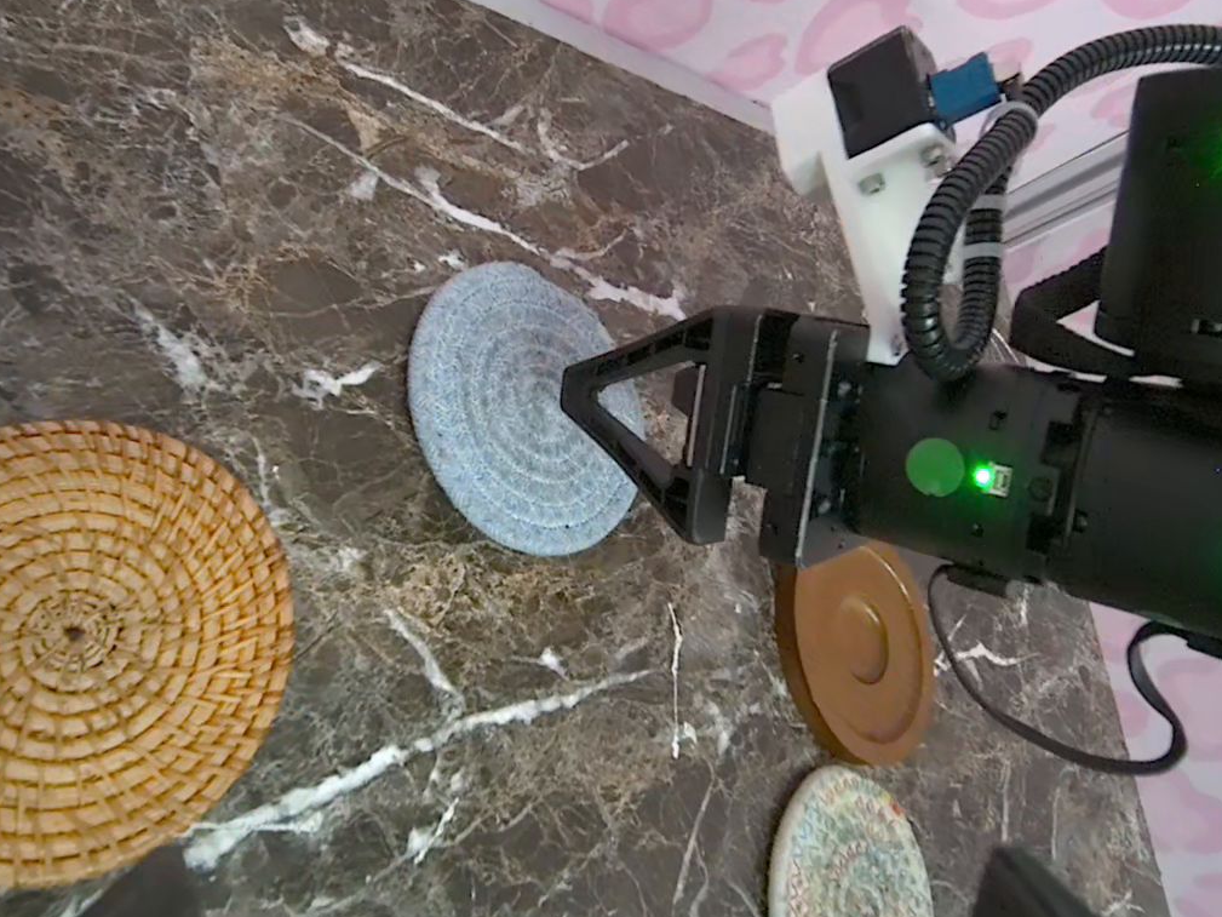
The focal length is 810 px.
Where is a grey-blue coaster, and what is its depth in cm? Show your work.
Location: (531, 482)
Edges: (494, 263), (538, 554)
Size in pixels = √((538 − 494)² + (554 − 263)²) = 294 px
Real size ≈ 10.6 cm
Distance = focal length × real size ÷ size in pixels = 810 × 10.6 ÷ 294 = 29.2 cm
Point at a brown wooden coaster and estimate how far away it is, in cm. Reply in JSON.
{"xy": [854, 624], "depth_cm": 39.6}
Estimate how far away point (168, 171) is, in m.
0.26
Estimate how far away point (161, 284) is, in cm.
24.6
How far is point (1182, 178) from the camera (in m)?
0.17
